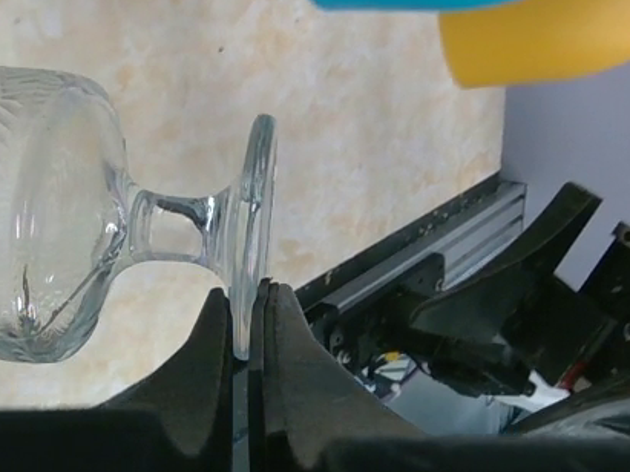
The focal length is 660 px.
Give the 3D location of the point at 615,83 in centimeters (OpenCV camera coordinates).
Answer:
(33.6, -17.2, 77.0)

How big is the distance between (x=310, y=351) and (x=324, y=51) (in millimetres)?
451

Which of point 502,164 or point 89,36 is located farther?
point 502,164

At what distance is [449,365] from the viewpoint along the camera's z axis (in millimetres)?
596

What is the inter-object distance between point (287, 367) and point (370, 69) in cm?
50.8

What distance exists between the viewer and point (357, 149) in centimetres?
59.1

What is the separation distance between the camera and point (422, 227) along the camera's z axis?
726mm

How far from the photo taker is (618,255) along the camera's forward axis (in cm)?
36.3

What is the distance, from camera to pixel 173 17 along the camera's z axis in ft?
1.325

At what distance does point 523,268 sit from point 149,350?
254mm

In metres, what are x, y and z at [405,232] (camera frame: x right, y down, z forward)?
(0.092, -0.005, 0.698)

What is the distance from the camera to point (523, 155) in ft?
2.854

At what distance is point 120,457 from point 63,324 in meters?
0.095

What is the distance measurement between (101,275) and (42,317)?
0.015 m

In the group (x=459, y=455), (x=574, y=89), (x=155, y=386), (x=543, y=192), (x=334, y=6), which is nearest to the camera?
(x=459, y=455)

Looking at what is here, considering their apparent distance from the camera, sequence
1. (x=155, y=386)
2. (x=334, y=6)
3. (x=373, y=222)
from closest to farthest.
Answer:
(x=155, y=386), (x=334, y=6), (x=373, y=222)

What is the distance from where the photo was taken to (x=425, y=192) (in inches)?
27.63

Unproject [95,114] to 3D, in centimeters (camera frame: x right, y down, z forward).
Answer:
(-4.4, -2.4, 12.9)

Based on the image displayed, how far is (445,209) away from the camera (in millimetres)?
756

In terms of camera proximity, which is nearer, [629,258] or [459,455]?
[459,455]

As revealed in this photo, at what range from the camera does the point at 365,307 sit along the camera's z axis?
0.651 metres

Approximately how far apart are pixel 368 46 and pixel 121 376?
33.4 cm

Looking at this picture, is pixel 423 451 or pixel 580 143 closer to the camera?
pixel 423 451
